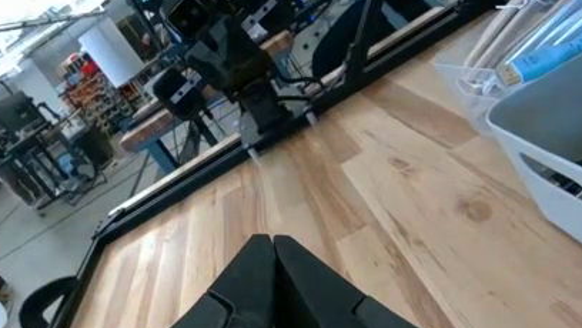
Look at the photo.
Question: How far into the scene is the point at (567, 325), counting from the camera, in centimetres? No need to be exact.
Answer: 26

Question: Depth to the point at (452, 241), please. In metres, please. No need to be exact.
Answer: 0.36

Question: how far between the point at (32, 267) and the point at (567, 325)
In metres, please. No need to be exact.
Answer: 4.55

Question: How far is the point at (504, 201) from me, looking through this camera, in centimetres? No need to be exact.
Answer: 37

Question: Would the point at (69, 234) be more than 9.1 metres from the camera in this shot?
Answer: no

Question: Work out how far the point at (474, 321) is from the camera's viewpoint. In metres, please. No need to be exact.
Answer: 0.29

